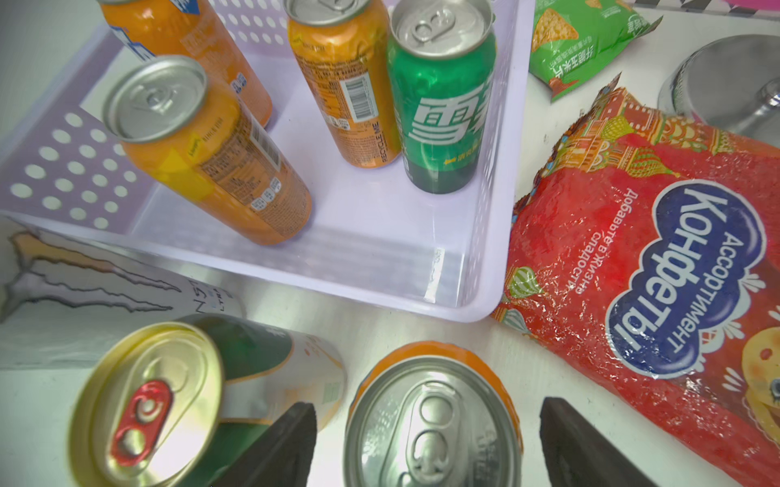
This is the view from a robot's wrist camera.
- wrist-cam TCP alignment to the red bag at x=590, y=253: 115 mm right, 10 mm up
- remaining fingertip advance to the red bag at x=590, y=253: 99 mm
